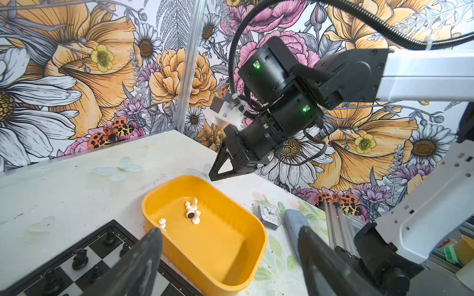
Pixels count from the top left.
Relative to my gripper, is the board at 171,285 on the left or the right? left
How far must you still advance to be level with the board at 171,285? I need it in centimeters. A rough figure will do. around 8 cm
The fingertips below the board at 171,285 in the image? no
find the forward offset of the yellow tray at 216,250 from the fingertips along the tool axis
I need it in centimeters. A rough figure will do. around 16 cm
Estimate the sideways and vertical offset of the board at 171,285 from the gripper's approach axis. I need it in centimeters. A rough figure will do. 9 cm left; 22 cm down
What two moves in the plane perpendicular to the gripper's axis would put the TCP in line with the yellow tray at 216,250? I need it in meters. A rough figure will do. 0.03 m left; 0.26 m down
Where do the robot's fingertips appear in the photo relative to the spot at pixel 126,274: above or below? above
